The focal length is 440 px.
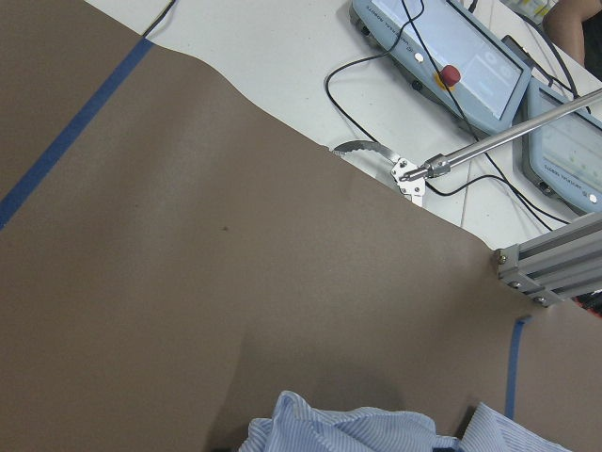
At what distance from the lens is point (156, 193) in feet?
0.987

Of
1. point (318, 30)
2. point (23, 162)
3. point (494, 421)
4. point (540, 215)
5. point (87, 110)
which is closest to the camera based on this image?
point (23, 162)

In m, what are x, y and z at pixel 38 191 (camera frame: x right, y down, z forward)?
(-0.162, -0.023, 0.268)

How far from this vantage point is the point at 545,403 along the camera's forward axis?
383 millimetres

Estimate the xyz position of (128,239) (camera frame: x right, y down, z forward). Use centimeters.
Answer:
(-11.1, 0.7, 28.1)

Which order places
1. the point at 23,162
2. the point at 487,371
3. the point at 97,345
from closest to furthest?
the point at 97,345, the point at 23,162, the point at 487,371

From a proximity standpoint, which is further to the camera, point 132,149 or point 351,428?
point 132,149

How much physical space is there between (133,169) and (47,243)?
7.3 centimetres

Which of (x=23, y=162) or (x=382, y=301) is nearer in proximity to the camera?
(x=23, y=162)

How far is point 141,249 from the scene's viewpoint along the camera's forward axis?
0.282m

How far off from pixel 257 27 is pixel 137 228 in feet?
1.227

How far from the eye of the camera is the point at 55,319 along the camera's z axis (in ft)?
0.808

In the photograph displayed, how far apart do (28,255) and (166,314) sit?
8.5 cm

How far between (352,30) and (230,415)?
1.835ft

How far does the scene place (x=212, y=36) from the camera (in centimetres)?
51.7

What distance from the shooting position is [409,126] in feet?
2.002

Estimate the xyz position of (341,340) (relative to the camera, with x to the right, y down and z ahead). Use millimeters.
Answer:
(30, 82, 320)

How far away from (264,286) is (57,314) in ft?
0.422

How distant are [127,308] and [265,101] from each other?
32.4 cm

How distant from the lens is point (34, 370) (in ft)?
0.765

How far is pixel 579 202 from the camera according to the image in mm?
674

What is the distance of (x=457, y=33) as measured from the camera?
27.38 inches

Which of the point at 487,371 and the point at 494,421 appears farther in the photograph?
the point at 487,371
